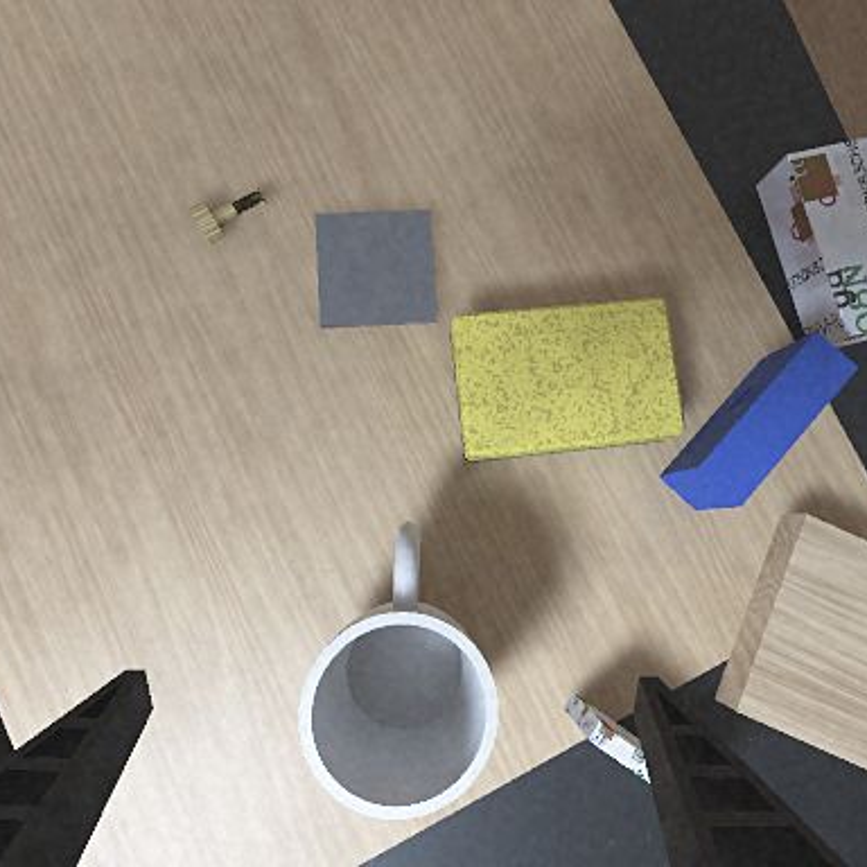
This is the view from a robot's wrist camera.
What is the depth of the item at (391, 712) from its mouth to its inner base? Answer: About 3 in
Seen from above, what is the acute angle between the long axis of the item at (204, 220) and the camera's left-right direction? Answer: About 31°
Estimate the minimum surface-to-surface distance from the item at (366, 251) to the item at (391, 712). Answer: About 4 in
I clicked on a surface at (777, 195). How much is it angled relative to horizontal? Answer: About 90°
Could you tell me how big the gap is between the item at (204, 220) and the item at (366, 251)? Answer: About 1 in
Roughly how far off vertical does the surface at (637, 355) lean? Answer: About 90°
